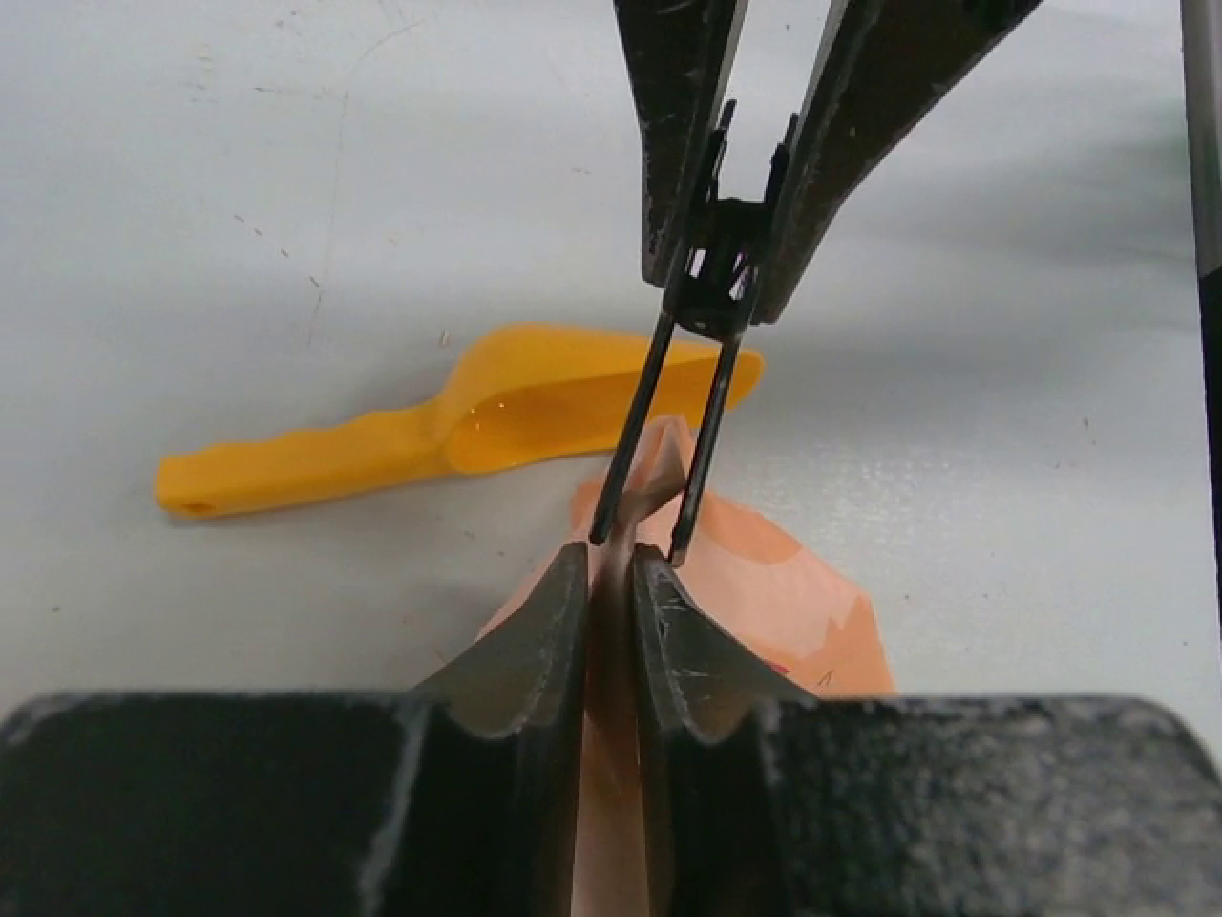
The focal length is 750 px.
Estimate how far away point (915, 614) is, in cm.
30.2
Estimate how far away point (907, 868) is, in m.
0.03
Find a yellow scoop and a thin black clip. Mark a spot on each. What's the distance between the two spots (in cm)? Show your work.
Yellow scoop: pixel (537, 392), depth: about 25.7 cm
Thin black clip: pixel (728, 234), depth: about 13.4 cm
Offset in the image plane: about 5.0 cm
Depth offset = 25.7 - 13.4 = 12.3 cm
Distance = sqrt(offset in the image plane^2 + depth offset^2) = sqrt(5.0^2 + 12.3^2) = 13.3 cm
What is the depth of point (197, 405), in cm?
30.4
